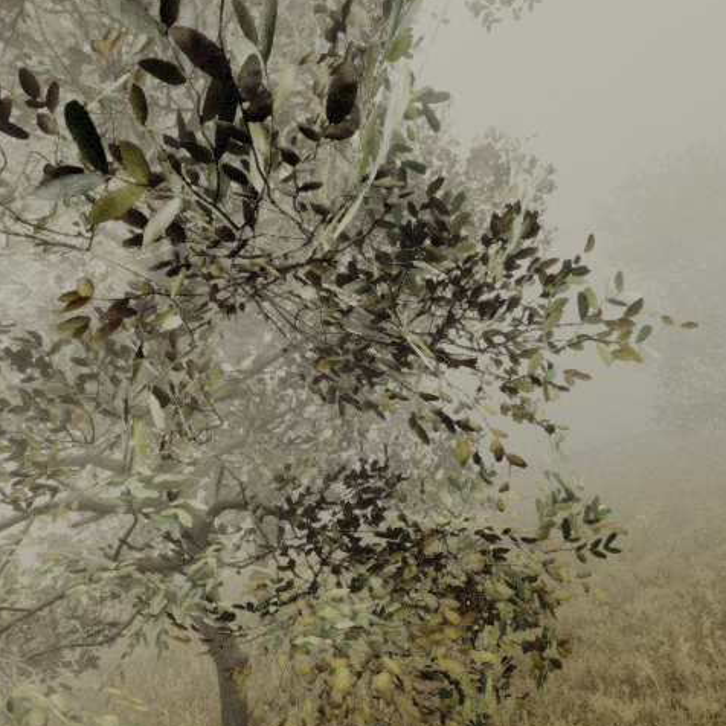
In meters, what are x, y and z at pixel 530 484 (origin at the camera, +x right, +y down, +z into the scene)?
(9.99, 7.34, 30.66)

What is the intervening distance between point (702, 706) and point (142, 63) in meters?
7.52

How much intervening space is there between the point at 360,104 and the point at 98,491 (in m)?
3.71

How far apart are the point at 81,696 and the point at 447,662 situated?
10.4 metres

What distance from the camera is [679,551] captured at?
38.5 ft

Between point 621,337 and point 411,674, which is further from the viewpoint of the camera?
point 411,674

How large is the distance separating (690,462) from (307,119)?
27.3m

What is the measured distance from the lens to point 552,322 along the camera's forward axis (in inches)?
129

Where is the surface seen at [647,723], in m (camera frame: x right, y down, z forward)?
(3.18, 4.06, 5.83)

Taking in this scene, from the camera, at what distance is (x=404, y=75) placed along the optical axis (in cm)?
116

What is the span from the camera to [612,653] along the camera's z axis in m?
7.37

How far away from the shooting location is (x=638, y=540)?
13.0m

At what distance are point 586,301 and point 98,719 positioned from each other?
4.35 metres

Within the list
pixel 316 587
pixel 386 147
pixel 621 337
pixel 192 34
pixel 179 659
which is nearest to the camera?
pixel 192 34

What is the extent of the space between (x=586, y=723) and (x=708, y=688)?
1.49m

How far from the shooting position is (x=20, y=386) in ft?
24.1

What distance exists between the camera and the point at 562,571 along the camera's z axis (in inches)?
167

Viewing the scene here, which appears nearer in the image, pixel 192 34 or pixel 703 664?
pixel 192 34

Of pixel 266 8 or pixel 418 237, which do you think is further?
pixel 418 237

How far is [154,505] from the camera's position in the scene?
22.4 feet

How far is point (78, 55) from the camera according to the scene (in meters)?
3.93

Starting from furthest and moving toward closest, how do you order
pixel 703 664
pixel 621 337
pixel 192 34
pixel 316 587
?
1. pixel 703 664
2. pixel 316 587
3. pixel 621 337
4. pixel 192 34

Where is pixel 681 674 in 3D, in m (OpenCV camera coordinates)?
(4.06, 4.02, 6.69)
